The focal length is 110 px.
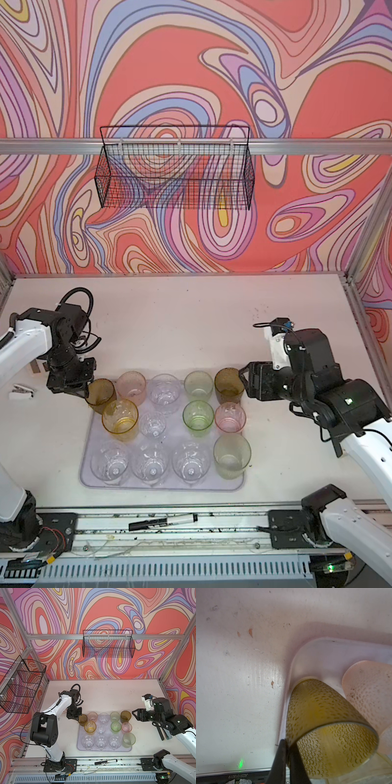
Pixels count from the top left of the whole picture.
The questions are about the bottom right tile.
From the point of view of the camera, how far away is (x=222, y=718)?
16.2 centimetres

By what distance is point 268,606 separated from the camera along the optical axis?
9.9cm

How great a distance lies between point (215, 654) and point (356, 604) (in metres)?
0.153

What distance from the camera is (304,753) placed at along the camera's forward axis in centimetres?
11.5

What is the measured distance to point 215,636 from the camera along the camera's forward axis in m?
0.104

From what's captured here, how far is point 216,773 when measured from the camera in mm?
251

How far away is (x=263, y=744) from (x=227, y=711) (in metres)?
0.101

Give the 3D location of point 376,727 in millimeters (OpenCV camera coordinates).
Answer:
(67, 32, 94)

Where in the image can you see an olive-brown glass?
(324, 715)

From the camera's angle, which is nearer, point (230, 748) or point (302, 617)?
point (302, 617)

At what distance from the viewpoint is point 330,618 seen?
114mm

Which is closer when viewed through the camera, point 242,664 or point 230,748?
point 242,664

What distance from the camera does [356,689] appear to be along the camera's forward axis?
0.124 m

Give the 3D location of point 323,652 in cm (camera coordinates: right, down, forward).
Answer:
(3.3, -3.6, 12.8)

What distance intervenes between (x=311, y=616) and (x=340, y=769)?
14.1 cm

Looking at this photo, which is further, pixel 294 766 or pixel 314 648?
pixel 314 648

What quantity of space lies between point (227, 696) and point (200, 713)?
5.2cm

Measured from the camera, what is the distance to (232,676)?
12.9cm
